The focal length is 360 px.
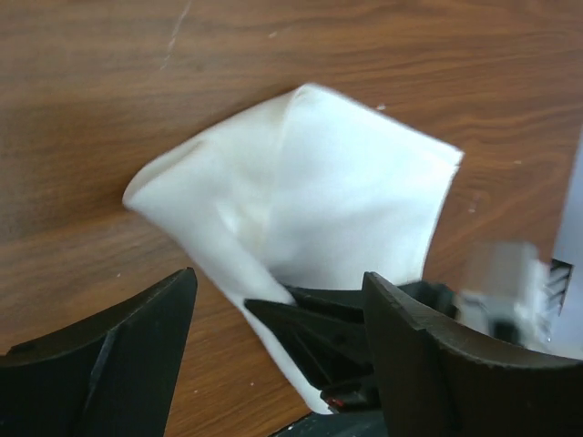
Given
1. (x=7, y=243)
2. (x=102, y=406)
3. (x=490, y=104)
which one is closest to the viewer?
(x=102, y=406)

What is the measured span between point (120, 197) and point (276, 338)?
14.0cm

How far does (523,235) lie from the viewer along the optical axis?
478 millimetres

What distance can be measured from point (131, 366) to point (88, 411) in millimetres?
19

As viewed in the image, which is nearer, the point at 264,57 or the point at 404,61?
the point at 264,57

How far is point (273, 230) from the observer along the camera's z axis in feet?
0.85

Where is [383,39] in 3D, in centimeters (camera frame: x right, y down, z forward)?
(6.5, -13.7, 26.5)

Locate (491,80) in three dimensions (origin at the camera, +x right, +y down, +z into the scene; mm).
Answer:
(190, -138, 344)

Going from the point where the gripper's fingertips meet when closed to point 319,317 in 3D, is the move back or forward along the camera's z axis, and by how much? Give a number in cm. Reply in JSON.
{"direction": "forward", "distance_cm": 7.6}

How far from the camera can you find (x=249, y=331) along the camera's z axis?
0.28 metres

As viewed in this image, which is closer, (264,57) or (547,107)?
(264,57)

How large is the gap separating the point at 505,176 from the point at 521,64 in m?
0.12

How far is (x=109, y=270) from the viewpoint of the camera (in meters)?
0.21

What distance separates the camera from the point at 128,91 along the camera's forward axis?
190 millimetres

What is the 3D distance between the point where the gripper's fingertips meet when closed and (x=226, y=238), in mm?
79

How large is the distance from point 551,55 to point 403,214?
260mm

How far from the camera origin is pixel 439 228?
0.37 m

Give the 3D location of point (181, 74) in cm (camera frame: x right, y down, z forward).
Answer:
(-6.6, -8.4, 20.0)

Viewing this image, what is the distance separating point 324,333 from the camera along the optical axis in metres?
0.22

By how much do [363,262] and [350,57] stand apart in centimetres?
16.8

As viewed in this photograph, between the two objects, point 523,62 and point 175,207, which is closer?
point 175,207

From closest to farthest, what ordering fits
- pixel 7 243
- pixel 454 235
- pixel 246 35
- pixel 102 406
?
pixel 102 406 < pixel 7 243 < pixel 246 35 < pixel 454 235

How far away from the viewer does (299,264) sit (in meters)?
0.28

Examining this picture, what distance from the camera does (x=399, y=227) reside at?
0.33m

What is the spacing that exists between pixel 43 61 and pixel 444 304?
241 millimetres

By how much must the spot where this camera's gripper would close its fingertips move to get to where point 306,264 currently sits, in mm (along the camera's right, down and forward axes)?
(15, 10, 137)

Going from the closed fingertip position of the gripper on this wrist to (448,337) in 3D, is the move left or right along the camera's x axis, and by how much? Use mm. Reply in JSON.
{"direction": "right", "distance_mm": 43}
